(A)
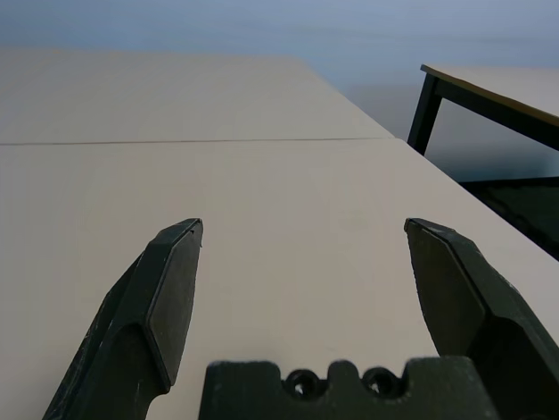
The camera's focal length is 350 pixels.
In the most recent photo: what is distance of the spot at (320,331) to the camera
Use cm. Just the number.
22.2
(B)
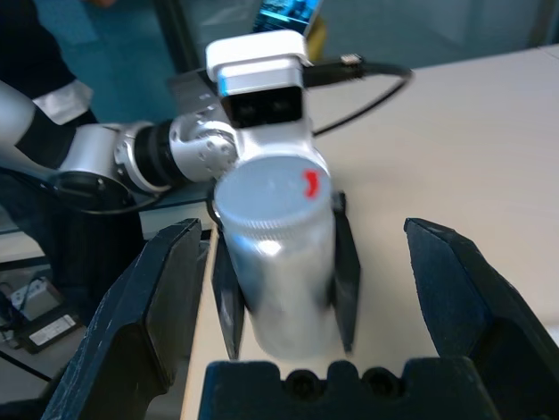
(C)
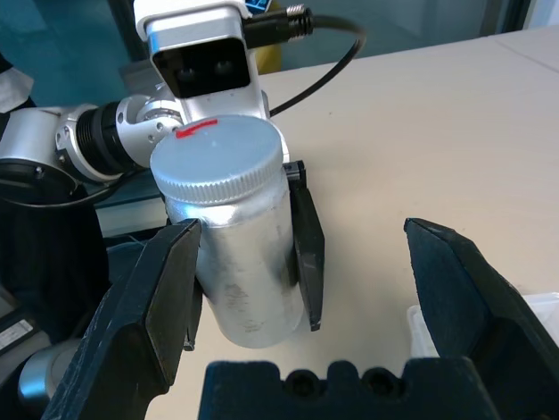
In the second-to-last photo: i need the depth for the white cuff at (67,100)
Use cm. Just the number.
71.0
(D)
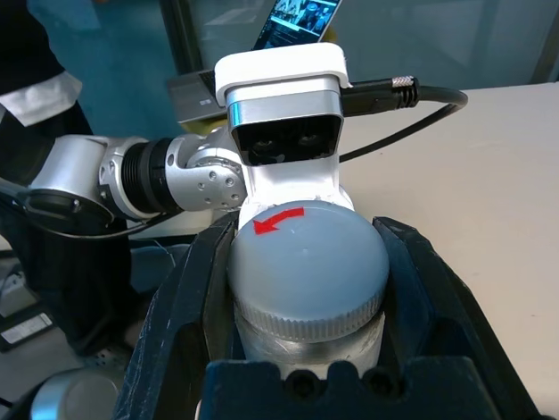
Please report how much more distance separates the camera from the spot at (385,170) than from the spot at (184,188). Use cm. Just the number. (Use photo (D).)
23.7
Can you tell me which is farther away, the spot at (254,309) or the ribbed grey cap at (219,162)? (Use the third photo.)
spot at (254,309)
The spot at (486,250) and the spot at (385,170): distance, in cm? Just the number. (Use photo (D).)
17.3
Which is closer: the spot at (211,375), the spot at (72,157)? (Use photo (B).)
spot at (211,375)
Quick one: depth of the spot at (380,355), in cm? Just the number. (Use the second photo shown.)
26.7
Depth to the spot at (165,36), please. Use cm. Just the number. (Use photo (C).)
15.0
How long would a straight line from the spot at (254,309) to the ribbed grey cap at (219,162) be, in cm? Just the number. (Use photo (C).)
7.5
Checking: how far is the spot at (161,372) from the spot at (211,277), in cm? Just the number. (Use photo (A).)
17.2
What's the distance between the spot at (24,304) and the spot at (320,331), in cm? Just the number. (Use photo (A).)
18.9
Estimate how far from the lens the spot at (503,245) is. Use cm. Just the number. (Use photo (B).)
33.5
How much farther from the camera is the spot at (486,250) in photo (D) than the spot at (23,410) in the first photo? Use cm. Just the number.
18.7
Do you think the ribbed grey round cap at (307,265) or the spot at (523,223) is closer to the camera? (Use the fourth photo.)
ribbed grey round cap at (307,265)
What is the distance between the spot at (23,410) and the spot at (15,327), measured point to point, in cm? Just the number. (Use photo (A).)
5.8
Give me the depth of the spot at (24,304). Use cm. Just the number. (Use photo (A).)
22.1
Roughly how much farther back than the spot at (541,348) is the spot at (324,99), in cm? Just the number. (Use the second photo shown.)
60.7
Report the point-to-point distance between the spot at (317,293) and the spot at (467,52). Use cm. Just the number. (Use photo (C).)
73.6
